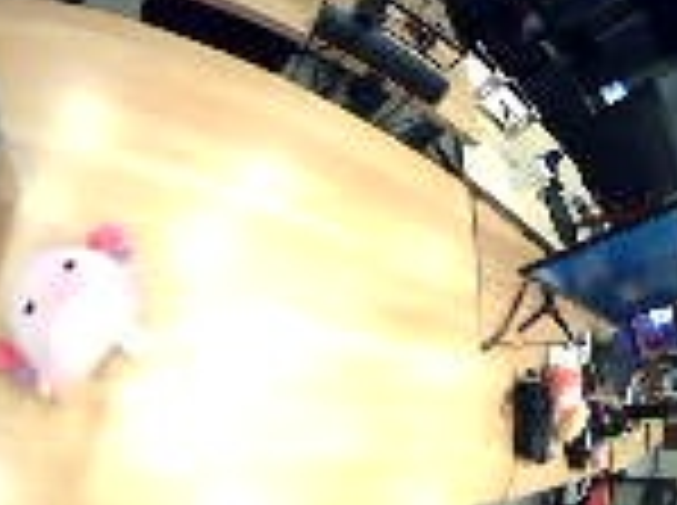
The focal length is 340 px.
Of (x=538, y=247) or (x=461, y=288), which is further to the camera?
(x=538, y=247)

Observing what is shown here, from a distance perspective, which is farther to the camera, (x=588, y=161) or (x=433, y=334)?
(x=588, y=161)

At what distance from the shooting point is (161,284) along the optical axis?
0.352 meters

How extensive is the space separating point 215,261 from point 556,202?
1.322m

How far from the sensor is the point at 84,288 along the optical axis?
0.231m

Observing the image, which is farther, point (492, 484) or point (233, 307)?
point (492, 484)

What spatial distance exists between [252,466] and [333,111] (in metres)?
0.583

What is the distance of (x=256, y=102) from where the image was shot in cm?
51.8

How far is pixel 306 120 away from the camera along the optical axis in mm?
566

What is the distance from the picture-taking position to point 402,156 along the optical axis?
2.236 feet

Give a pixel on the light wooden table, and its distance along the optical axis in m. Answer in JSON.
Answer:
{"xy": [315, 288], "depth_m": 0.466}

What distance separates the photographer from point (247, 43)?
0.878m

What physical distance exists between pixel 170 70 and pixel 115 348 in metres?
0.408

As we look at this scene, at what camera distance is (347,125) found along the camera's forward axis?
0.621m

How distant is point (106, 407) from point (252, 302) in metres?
0.206

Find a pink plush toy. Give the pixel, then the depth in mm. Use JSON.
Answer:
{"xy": [65, 316], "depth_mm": 218}

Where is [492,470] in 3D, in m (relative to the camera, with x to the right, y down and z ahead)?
(0.347, 0.459, 0.619)

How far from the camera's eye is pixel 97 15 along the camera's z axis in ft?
1.337

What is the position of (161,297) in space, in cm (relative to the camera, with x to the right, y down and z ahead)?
(-19.7, 4.9, 34.7)

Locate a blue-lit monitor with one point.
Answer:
[624, 261]
